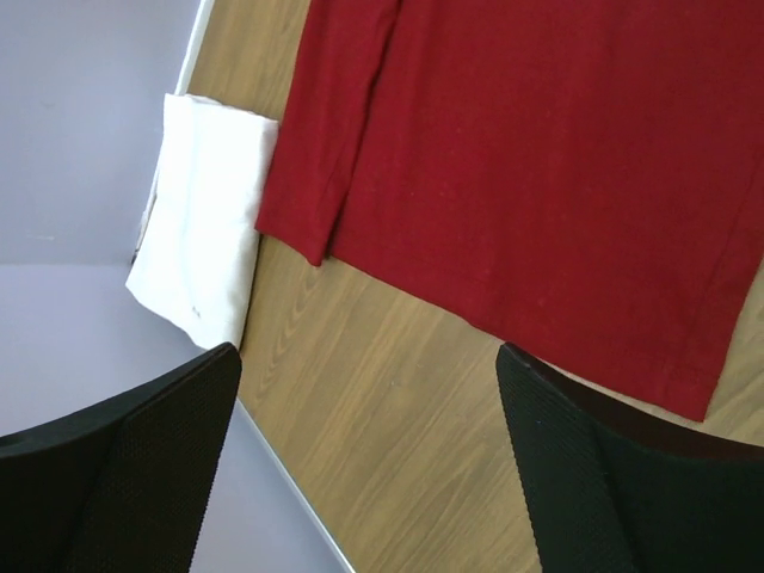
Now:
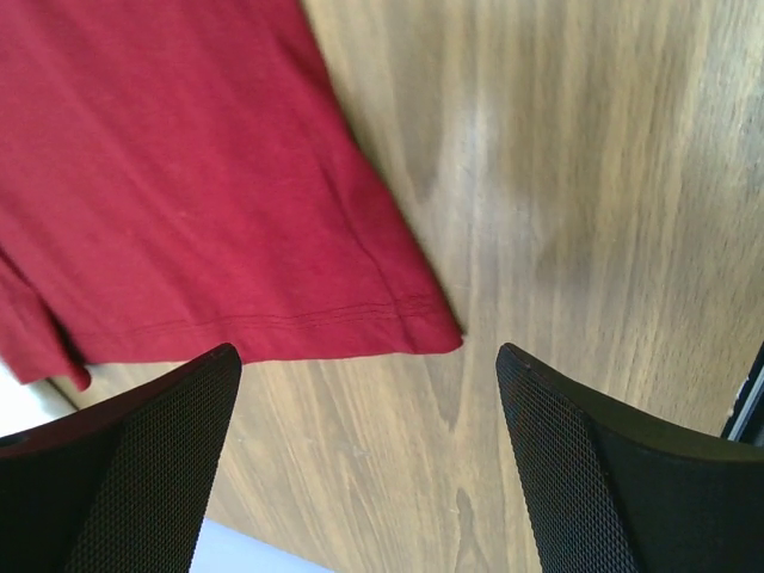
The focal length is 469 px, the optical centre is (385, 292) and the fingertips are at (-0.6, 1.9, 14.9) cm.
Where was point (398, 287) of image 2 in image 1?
[689, 358]
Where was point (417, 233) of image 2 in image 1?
[736, 334]
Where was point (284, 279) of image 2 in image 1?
[596, 301]
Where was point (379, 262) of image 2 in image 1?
[691, 333]
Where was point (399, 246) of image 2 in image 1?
[718, 333]
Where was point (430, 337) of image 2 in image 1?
[683, 402]
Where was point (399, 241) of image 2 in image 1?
[722, 331]
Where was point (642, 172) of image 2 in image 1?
out of view
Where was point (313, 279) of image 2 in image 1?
[621, 314]
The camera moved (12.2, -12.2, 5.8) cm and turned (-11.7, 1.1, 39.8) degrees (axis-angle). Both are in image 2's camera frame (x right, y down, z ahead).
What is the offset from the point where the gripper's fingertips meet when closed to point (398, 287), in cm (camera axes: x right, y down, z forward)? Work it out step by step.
Match in image 1: (689, 358)
Lens distortion: small
With the camera's turn undone = (689, 358) rotated by (11.7, -1.1, -39.8) degrees = (627, 57)
Parallax in y = 57 - 287 = -230 px
Pixels from centre = 57 - 292 = -235 px
Depth = (focal length × move down - pixels from centre × move ahead) / parallax = (469 × (-12.2) - (-235) × 5.8) / (-230) = (-5721.8 - (-1363)) / (-230) = -4358.8 / (-230) = 19.0 cm
Right of the camera = (x - centre x) × depth / focal length = (398 - 385) × 19.0 / 469 = 0.5 cm
Down from the camera = (y - centre y) × depth / focal length = (287 - 292) × 19.0 / 469 = -0.2 cm
From the fingertips = (right, down, depth) - fingertips = (0.5, -0.2, 19.0) - (-0.6, 1.9, 14.9) = (1.1, -2.1, 4.1) cm
Would the fingertips close on that exact spot? no
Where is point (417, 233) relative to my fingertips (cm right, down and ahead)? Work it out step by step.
Match in image 1: (736, 334)
Lens distortion: small
With the camera's turn undone = (736, 334) rotated by (11.7, -1.1, -39.8) degrees = (652, 3)
Parallax in x = 652 - 417 = 235 px
Pixels from centre = 652 - 385 = 267 px
Depth = (focal length × move right - pixels from centre × move ahead) / parallax = (469 × 12.2 - 267 × 5.8) / 235 = (5721.8 - 1548.6) / 235 = 4173.2 / 235 = 17.8 cm
Right of the camera = (x - centre x) × depth / focal length = (417 - 385) × 17.8 / 469 = 1.2 cm
Down from the camera = (y - centre y) × depth / focal length = (233 - 292) × 17.8 / 469 = -2.2 cm
From the fingertips = (right, down, depth) - fingertips = (1.2, -2.2, 17.8) - (-0.6, 1.9, 14.9) = (1.8, -4.1, 2.9) cm
Would the fingertips close on that exact spot? no
